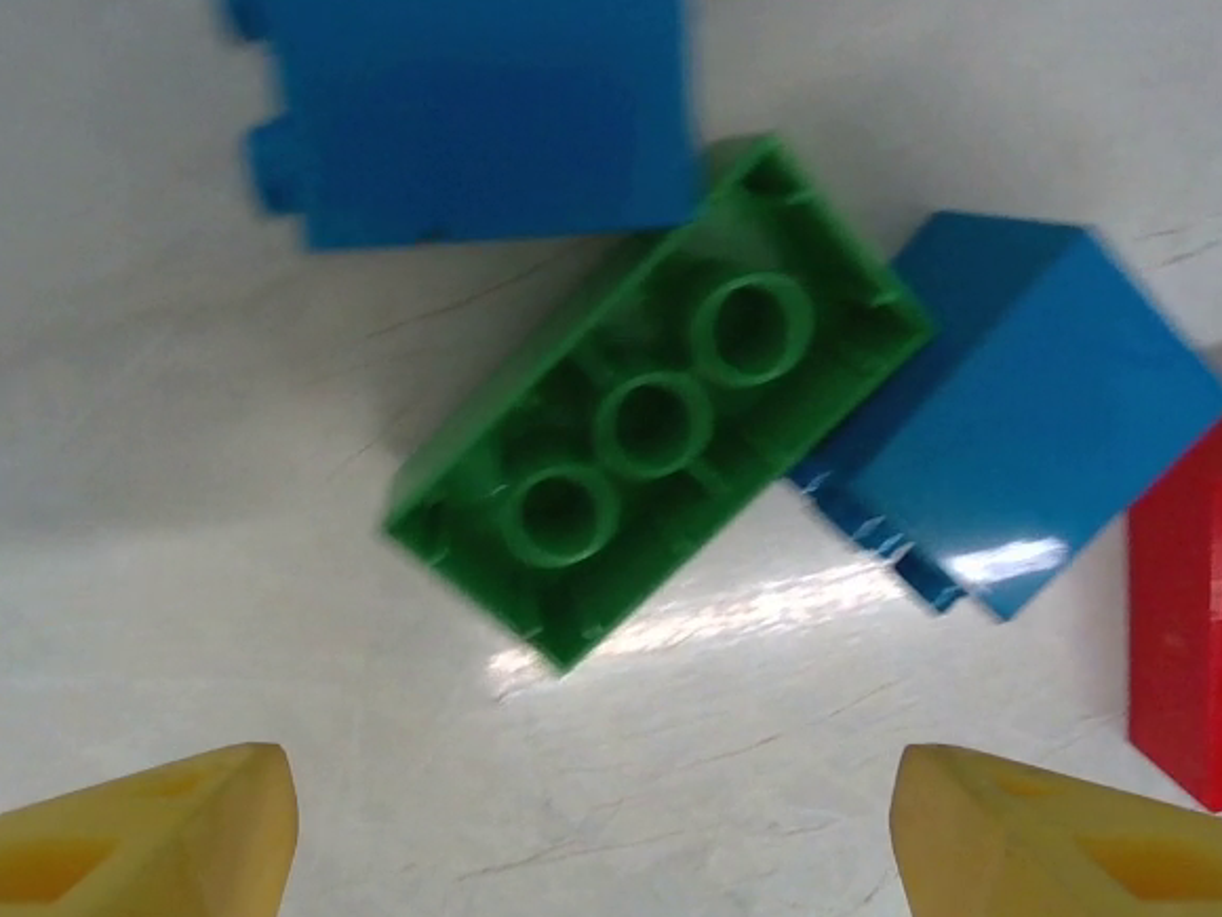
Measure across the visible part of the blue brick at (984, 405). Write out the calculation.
True size ≈ 4.2 cm
Edges: (852, 534), (1123, 272)
Size in the image = √((1123 - 852)² + (534 - 272)²) = 377 px
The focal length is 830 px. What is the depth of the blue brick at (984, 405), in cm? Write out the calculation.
Distance = focal length · true size / size in the image = 830 · 4.2 / 377 = 9.2 cm
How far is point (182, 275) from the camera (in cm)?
10.6
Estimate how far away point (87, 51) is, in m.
0.097
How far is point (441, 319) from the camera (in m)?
0.113
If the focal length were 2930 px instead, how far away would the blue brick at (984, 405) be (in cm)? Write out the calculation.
Distance = focal length · true size / size in the image = 2930 · 4.2 / 377 = 32.6 cm
